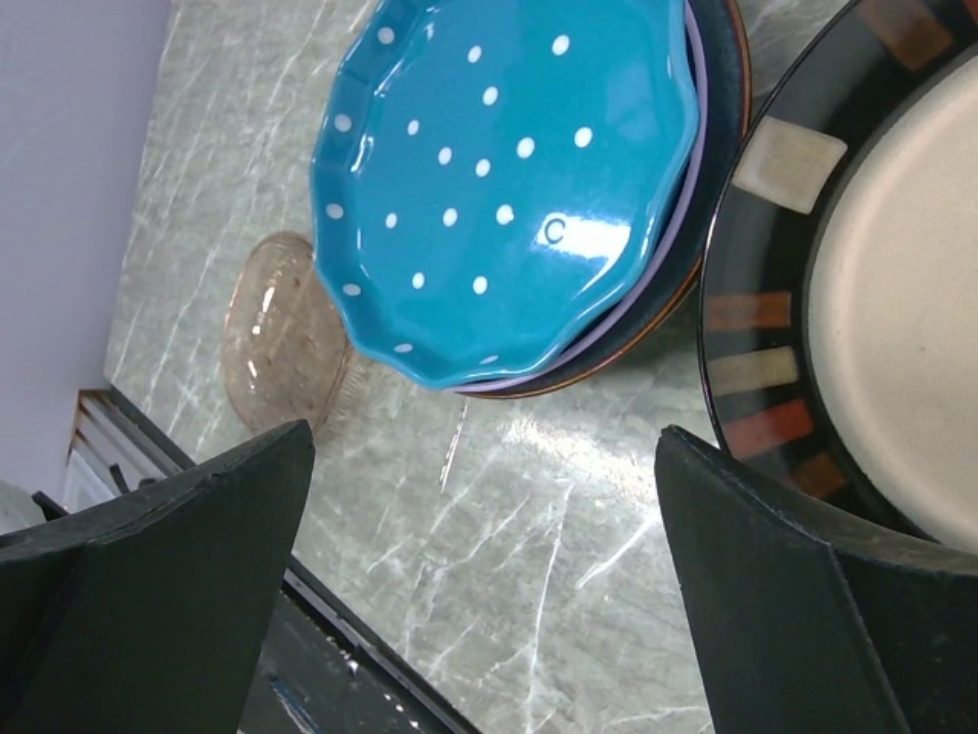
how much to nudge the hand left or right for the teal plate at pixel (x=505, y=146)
Right: 6 mm
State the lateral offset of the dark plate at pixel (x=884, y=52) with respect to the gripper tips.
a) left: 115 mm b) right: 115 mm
b) right: 115 mm
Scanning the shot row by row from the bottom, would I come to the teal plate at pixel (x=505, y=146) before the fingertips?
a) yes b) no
b) no
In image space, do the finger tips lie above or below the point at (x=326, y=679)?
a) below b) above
b) above
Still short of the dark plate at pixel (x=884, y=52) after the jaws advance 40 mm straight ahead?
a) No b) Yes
b) Yes
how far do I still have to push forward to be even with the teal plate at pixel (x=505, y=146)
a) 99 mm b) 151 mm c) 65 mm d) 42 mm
b) 151 mm
